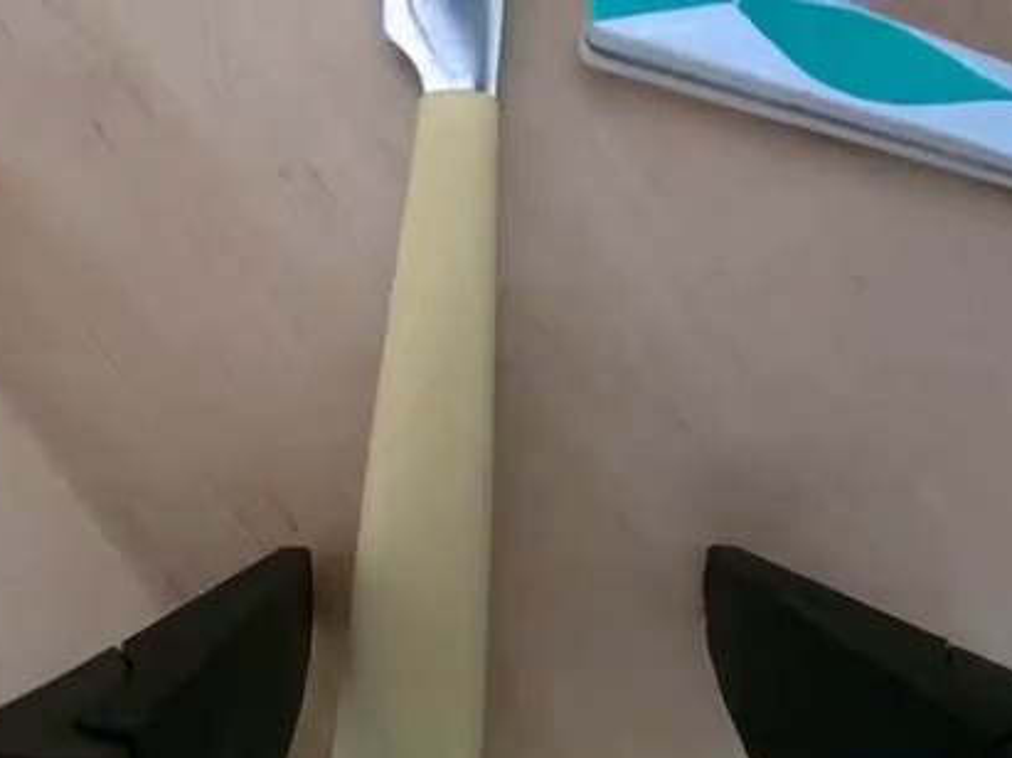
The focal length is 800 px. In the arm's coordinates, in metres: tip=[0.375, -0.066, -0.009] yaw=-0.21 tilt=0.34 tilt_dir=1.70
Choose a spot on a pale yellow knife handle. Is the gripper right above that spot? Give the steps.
Pale yellow knife handle: at (412, 705)
Going straight down, the gripper lands at: (516, 589)
Error right in the image ≈ -0.013 m
Error up in the image ≈ -0.013 m
Image right, in the arm's axes = (cos(yaw), sin(yaw)) = (cos(-0.21), sin(-0.21)) = (0.978, -0.208)
Image up, in the arm's axes = (-sin(yaw), cos(yaw)) = (0.208, 0.978)
Move = error right · image right + error up · image up = -0.013 · (0.978, -0.208) + (-0.013) · (0.208, 0.978) = (-0.015, -0.010) m
Target = tip + move = (0.375, -0.066) + (-0.015, -0.010) = (0.360, -0.076) m
Length of the move = √((-0.015)² + (-0.010)²) = 0.018 m
Lined up (within 0.02 m)? 0.018 < 0.02, so yes
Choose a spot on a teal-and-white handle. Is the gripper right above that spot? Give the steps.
Teal-and-white handle: at (816, 62)
Going straight down, the gripper lands at: (516, 589)
Error right in the image ≈ 0.036 m
Error up in the image ≈ 0.066 m
Image right, in the arm's axes = (cos(yaw), sin(yaw)) = (cos(-0.21), sin(-0.21)) = (0.978, -0.208)
Image up, in the arm's axes = (-sin(yaw), cos(yaw)) = (0.208, 0.978)
Move = error right · image right + error up · image up = 0.036 · (0.978, -0.208) + 0.066 · (0.208, 0.978) = (0.049, 0.057) m
Target = tip + move = (0.375, -0.066) + (0.049, 0.057) = (0.424, -0.009) m
Length of the move = √(0.049² + 0.057²) = 0.075 m
Lined up (within 0.02 m)? 0.075 ≥ 0.02, so no
